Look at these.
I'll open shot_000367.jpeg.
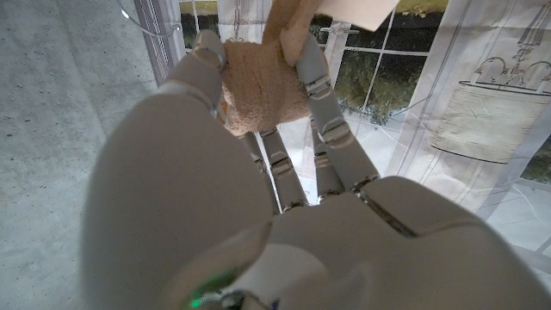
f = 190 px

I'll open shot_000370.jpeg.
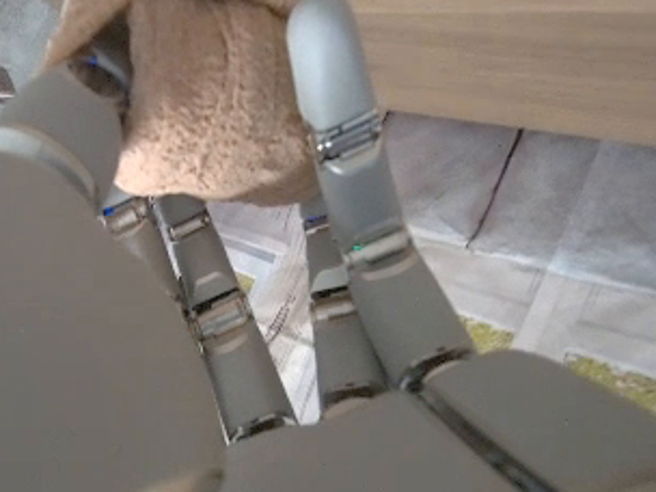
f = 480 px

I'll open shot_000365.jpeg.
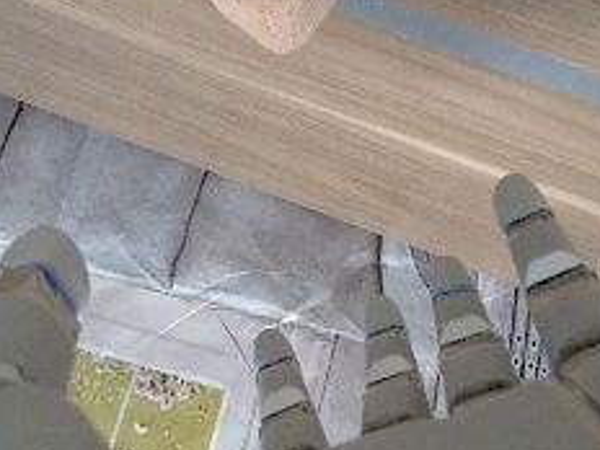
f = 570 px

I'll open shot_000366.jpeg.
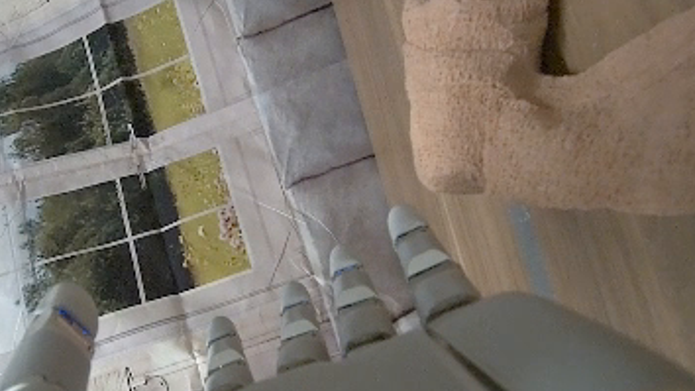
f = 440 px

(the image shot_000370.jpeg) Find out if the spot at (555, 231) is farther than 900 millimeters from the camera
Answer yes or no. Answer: no
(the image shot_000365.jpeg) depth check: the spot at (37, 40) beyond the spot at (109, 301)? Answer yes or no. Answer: no
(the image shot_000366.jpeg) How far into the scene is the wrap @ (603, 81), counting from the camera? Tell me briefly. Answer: The camera is 184 millimeters from the wrap @ (603, 81).
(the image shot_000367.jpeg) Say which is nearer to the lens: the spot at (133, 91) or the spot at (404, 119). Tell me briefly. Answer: Should be the spot at (404, 119).
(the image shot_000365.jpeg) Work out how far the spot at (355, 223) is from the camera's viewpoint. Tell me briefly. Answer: 521 millimeters, roughly.
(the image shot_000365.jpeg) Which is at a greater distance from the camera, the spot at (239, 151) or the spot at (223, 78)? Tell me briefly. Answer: It would be the spot at (239, 151).
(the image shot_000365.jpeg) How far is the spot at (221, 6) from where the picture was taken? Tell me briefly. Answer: 223 millimeters from the camera.
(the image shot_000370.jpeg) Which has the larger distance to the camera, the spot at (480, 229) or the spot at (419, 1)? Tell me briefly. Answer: The spot at (480, 229) is farther.
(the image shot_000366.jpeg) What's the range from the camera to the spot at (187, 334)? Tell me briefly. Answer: Somewhere near 433 millimeters.
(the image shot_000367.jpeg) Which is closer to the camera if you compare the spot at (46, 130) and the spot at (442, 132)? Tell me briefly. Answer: I'd say the spot at (442, 132).
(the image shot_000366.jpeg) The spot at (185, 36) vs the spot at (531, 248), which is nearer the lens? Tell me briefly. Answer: Closer: the spot at (531, 248)
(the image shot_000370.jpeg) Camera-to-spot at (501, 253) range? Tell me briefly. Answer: Somewhere near 537 millimeters.
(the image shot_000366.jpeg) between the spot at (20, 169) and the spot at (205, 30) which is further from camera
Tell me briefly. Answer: The spot at (205, 30) is further.
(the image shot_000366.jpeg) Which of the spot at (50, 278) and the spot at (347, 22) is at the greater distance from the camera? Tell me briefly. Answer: It's the spot at (347, 22).
